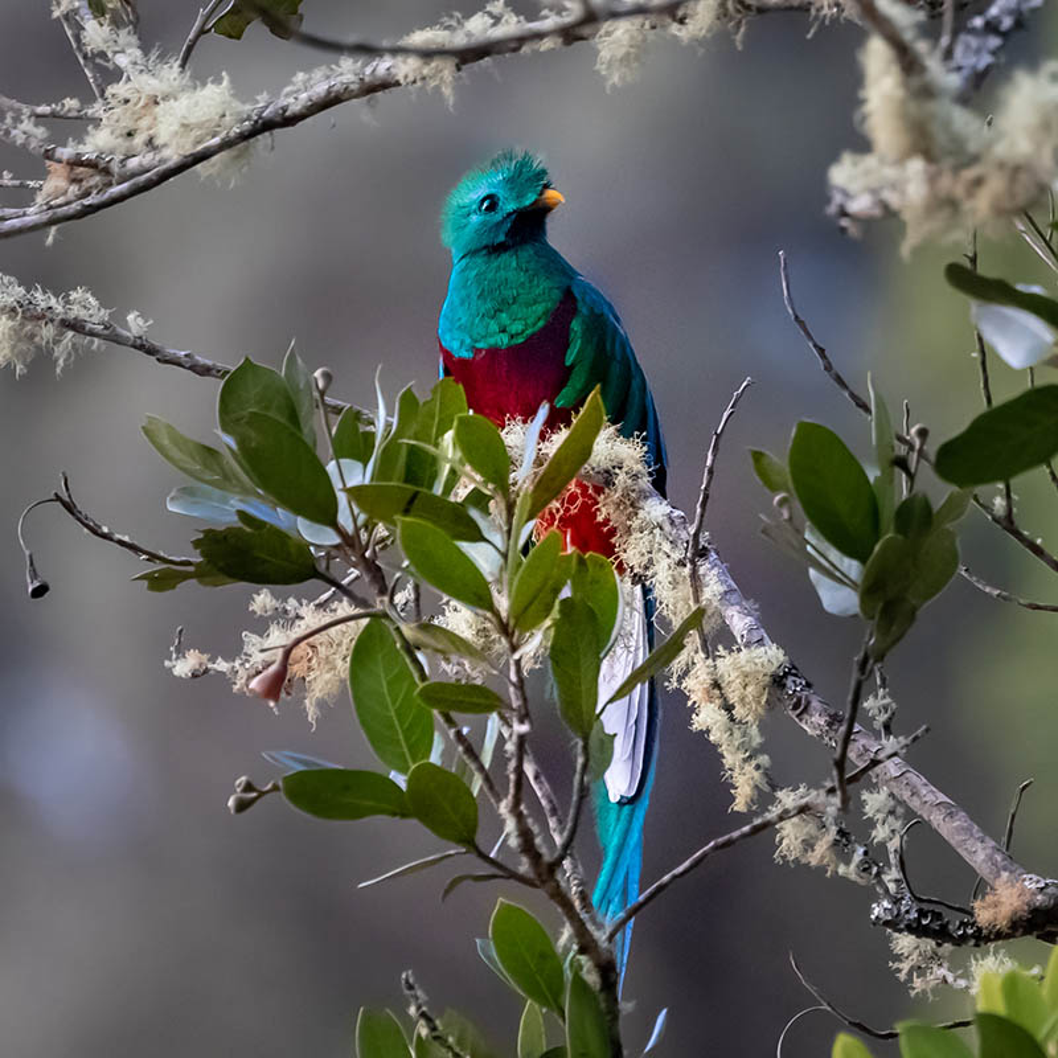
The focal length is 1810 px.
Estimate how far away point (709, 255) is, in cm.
105.2
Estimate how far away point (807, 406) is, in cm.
102.9
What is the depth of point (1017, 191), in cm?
52.3
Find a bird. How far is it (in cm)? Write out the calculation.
Pixel: (557, 366)
Edges: (497, 155), (623, 975)
Size in the image = √((623 − 497)² + (975 − 155)²) = 830 px
Real size ≈ 47.0 cm
Depth = focal length × real size / size in the image = 1810 × 47.0 / 830 = 102.5 cm
